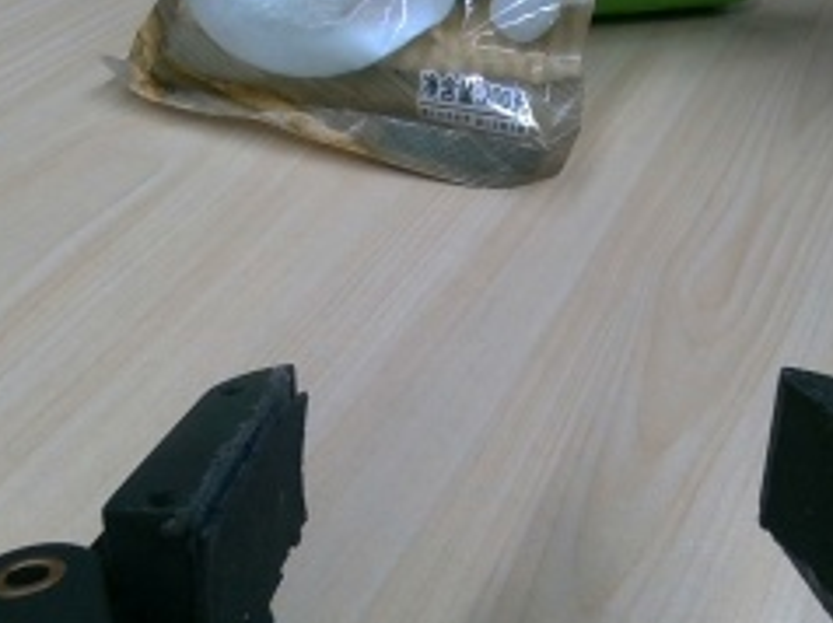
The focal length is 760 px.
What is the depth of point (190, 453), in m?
0.077
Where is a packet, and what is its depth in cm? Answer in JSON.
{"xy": [400, 54], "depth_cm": 21.7}
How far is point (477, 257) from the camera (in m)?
0.213
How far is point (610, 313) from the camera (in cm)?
20.5
